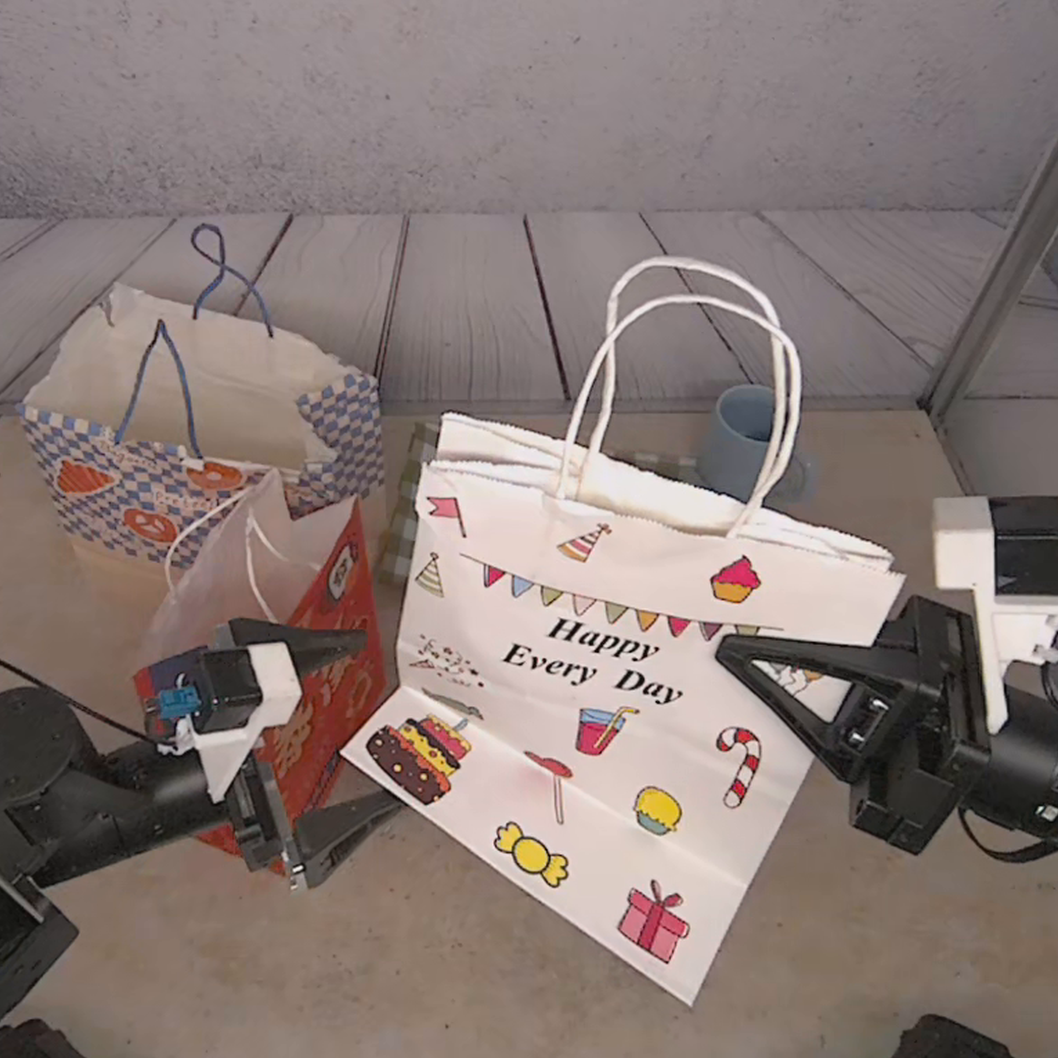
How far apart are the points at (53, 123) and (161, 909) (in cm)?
72.4
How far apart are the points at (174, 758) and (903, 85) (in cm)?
89.4
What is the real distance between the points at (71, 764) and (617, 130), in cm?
80.2
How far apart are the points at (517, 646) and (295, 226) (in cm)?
69.9
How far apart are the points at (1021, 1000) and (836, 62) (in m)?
0.805
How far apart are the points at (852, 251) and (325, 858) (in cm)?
89.2
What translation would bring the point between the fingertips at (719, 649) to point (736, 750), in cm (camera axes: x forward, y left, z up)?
2.2, -1.5, -5.2
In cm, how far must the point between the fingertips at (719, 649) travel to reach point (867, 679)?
6.3
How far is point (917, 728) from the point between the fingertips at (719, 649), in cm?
8.7
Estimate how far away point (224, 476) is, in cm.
86.0
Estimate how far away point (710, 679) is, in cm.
48.4
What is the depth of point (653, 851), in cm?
54.7
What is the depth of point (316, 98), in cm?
98.9
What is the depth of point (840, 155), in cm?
103.2
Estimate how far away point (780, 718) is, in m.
0.474
